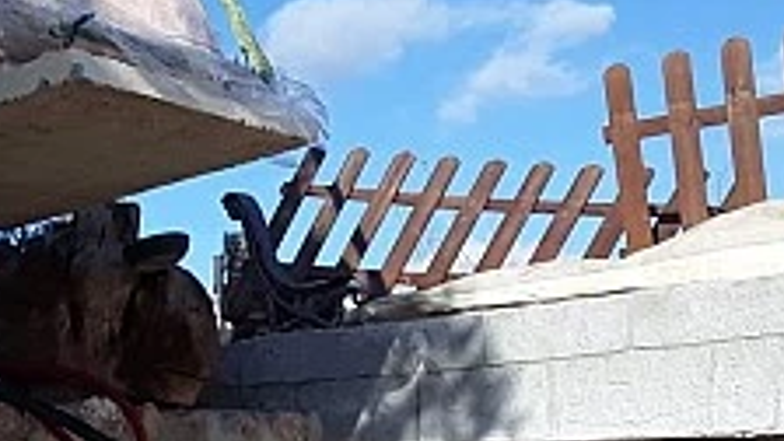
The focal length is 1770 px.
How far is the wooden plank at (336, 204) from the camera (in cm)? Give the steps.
Opposite edges: (360, 149), (349, 272)
Actual size ≈ 38.1 cm
Size in pixels = √((360 - 349)² + (272 - 149)²) = 123 px
Depth = focal length · actual size / size in pixels = 1770 · 38.1 / 123 = 548.3 cm
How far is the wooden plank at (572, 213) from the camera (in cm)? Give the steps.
Opposite edges: (600, 166), (536, 262)
Actual size ≈ 37.2 cm
Size in pixels = √((600 - 536)² + (262 - 166)²) = 115 px
Depth = focal length · actual size / size in pixels = 1770 · 37.2 / 115 = 572.6 cm
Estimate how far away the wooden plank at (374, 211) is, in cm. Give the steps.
Opposite edges: (403, 151), (349, 269)
Actual size ≈ 40.5 cm
Size in pixels = √((403 - 349)² + (269 - 151)²) = 130 px
Depth = focal length · actual size / size in pixels = 1770 · 40.5 / 130 = 551.4 cm
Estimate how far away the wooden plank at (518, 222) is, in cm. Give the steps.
Opposite edges: (547, 162), (482, 271)
Actual size ≈ 41.1 cm
Size in pixels = √((547 - 482)² + (271 - 162)²) = 127 px
Depth = focal length · actual size / size in pixels = 1770 · 41.1 / 127 = 572.8 cm
